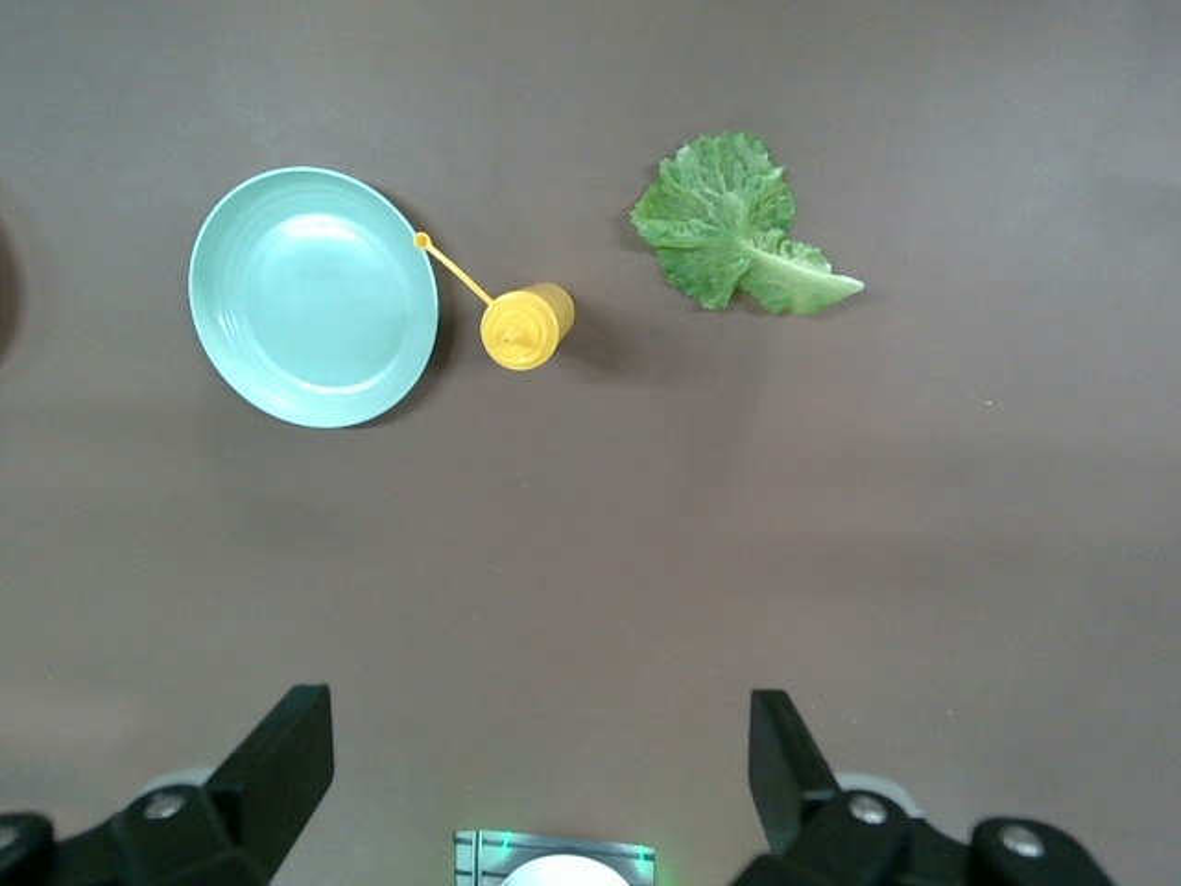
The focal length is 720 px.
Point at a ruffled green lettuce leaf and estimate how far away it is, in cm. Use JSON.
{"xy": [739, 250], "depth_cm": 52.7}
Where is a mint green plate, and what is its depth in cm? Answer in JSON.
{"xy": [314, 298], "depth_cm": 57.0}
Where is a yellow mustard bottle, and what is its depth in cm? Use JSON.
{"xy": [524, 325], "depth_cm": 41.9}
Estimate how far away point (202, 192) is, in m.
0.560
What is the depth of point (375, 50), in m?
0.527
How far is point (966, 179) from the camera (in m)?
0.525
